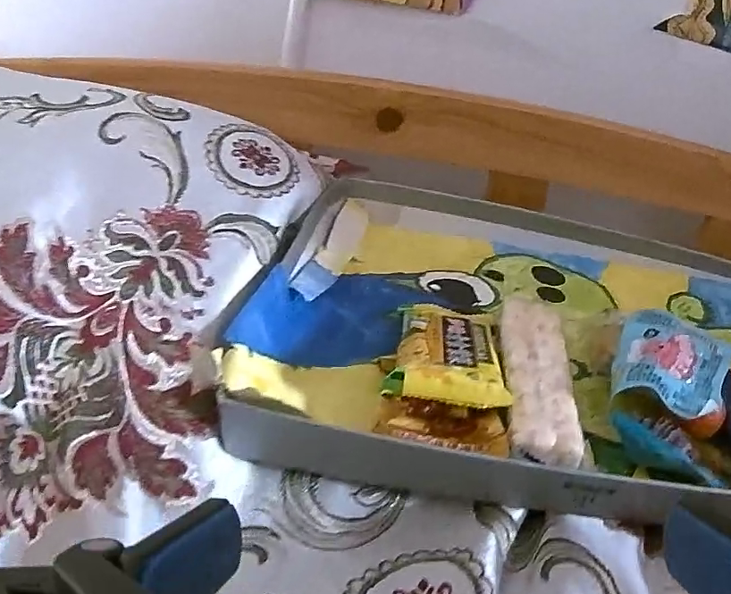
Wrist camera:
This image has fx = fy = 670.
Is it the case that the spot at pixel (27, 552) is closer to the camera than the spot at pixel (14, 305)? Answer yes or no. Yes.
Which of the spot at pixel (120, 528) and the spot at pixel (26, 268) is at the front, depth-wise? spot at pixel (120, 528)
How far does the spot at pixel (27, 552) sit from the spot at pixel (26, 268) (centimeters)? Number only. 14.0
